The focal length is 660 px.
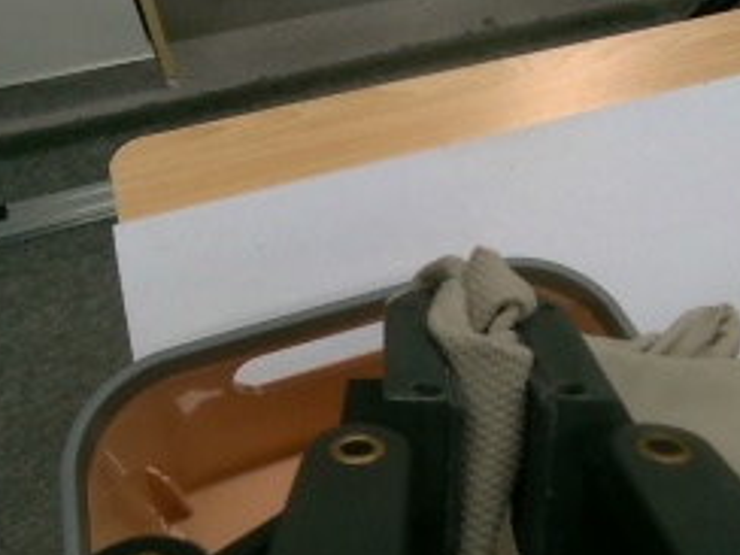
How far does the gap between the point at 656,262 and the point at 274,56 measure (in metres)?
1.292

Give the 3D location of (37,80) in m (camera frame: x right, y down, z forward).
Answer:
(-0.657, -0.390, 1.341)

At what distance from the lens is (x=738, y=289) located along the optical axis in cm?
34.6

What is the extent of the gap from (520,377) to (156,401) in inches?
6.86

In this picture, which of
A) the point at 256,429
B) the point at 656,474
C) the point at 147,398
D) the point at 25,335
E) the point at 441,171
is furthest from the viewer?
the point at 25,335

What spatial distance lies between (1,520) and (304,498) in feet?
3.358

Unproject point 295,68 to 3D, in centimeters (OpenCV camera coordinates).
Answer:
(-16.1, -45.9, 147.1)

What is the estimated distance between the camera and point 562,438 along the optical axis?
7.6 centimetres

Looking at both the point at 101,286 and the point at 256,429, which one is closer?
the point at 256,429

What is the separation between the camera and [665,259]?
35.9 centimetres

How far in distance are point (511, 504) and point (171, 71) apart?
1482 millimetres

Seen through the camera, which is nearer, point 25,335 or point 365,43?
point 25,335

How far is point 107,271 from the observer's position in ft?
3.793

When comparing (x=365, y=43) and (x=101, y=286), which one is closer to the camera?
(x=101, y=286)

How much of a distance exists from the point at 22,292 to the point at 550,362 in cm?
120.8

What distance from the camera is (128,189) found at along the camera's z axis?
1.399 ft

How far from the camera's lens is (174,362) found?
0.224 m

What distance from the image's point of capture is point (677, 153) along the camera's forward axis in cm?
41.1

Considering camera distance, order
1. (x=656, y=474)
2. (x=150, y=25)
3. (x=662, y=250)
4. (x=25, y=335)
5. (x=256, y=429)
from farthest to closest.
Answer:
(x=150, y=25)
(x=25, y=335)
(x=662, y=250)
(x=256, y=429)
(x=656, y=474)

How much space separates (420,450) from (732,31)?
578 mm

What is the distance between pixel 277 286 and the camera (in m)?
0.349

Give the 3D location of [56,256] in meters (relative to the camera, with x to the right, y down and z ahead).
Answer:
(-0.550, -0.036, 1.177)

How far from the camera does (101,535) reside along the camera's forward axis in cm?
20.2
